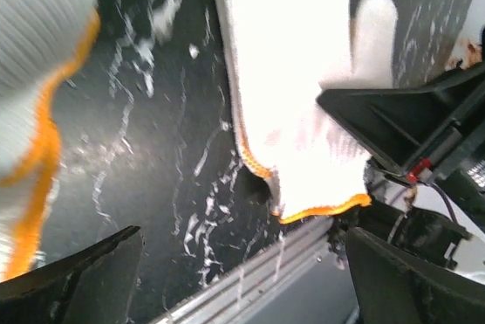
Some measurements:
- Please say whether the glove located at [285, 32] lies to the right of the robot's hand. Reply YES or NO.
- YES
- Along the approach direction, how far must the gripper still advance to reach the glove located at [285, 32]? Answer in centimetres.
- approximately 13.8 centimeters
